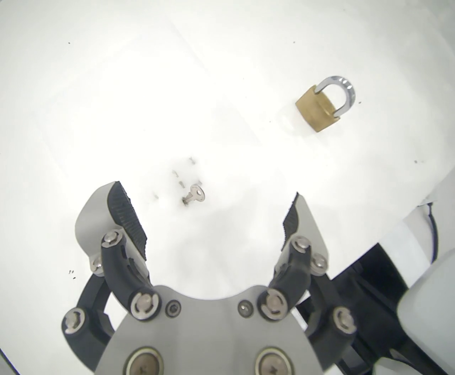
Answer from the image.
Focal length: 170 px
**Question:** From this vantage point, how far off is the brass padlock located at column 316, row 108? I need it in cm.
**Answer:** ~17.7 centimetres.

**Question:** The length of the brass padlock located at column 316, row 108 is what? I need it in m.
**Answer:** ~0.060 metres.

